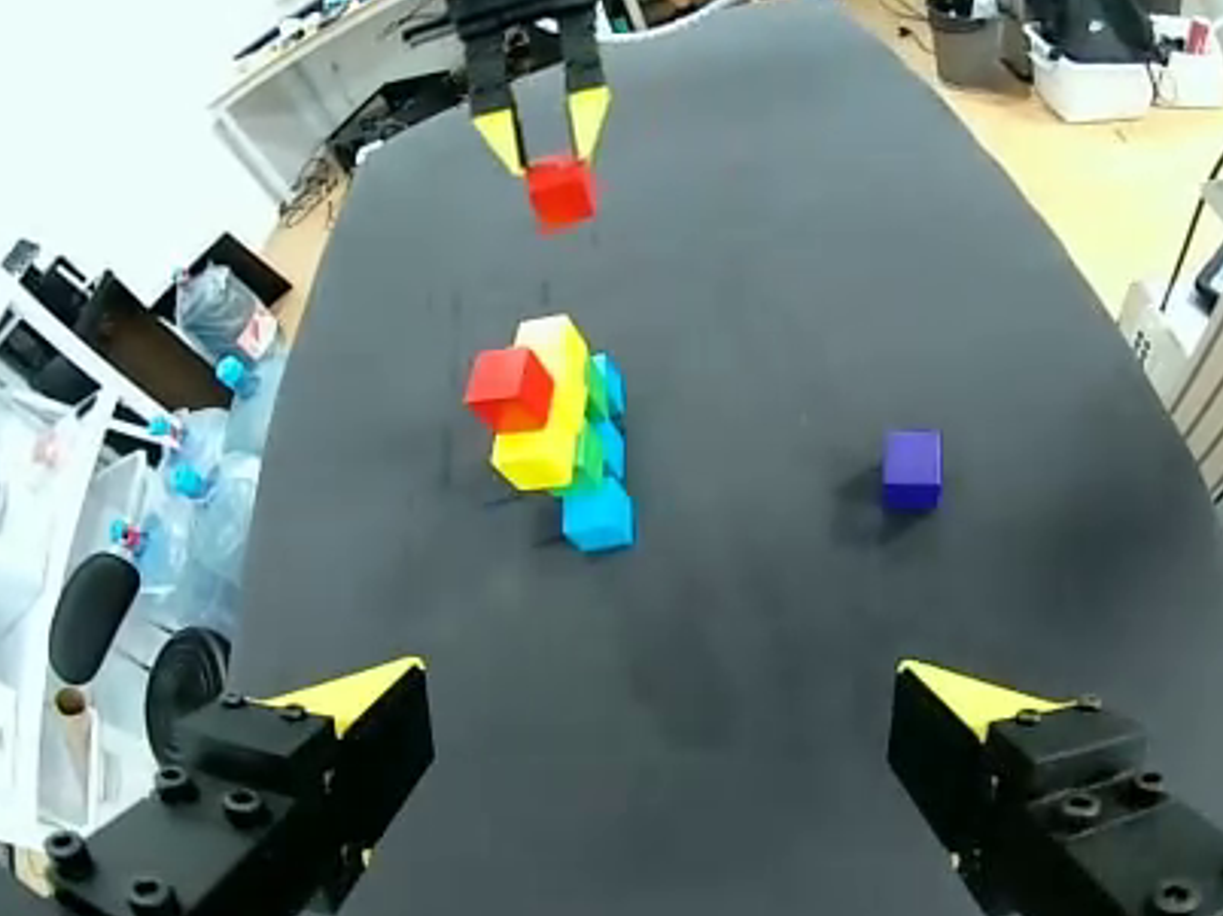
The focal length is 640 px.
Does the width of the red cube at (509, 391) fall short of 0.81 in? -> no
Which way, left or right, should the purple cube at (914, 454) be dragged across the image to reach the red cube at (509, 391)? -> left
